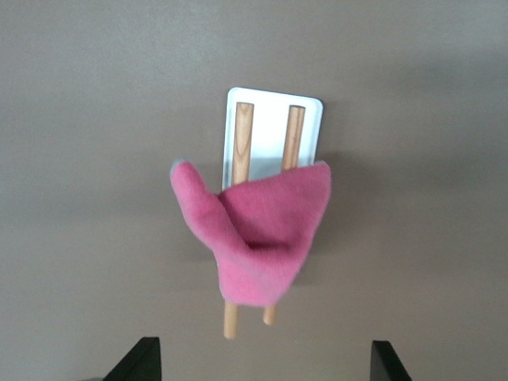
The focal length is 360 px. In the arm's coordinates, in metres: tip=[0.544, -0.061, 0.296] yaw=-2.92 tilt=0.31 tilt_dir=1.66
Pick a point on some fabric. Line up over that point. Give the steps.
Fabric: at (258, 226)
Spot straight below the gripper: (282, 235)
Error right in the picture ≈ -0.020 m
Error up in the picture ≈ 0.005 m
Picture right, in the arm's axes = (cos(yaw), sin(yaw)) = (cos(-2.92), sin(-2.92)) = (-0.976, -0.220)
Picture up, in the arm's axes = (-sin(yaw), cos(yaw)) = (0.220, -0.976)
Move = error right × picture right + error up × picture up = -0.020 × (-0.976, -0.220) + 0.005 × (0.220, -0.976) = (0.021, 0.000) m
Target = tip + move = (0.544, -0.061) + (0.021, 0.000) = (0.565, -0.061) m
Distance to move = √(0.021² + 0.000²) = 0.021 m
Lined up to begin with (within 0.02 m)? 0.021 ≥ 0.02, so no
